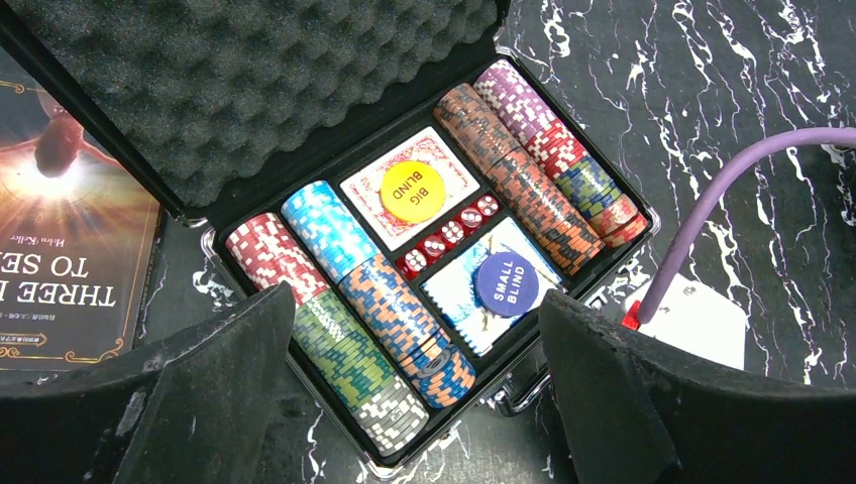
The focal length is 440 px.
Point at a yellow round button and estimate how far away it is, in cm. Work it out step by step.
Pixel: (411, 186)
Endpoints: (381, 183), (444, 199)
Size in the image = sqrt((444 - 381)^2 + (199 - 183)^2) = 65 px
Real size: about 4.8 cm
Depth = focal length * real size / size in the image = 440 * 4.8 / 65 = 32.5 cm
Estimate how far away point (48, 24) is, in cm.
16.7
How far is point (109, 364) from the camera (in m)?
0.08
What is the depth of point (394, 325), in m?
0.29
